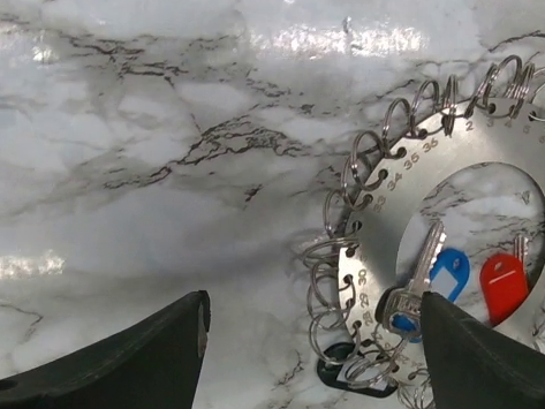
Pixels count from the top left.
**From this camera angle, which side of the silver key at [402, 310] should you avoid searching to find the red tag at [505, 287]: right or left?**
Left

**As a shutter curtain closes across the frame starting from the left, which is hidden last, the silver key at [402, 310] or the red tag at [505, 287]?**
The red tag

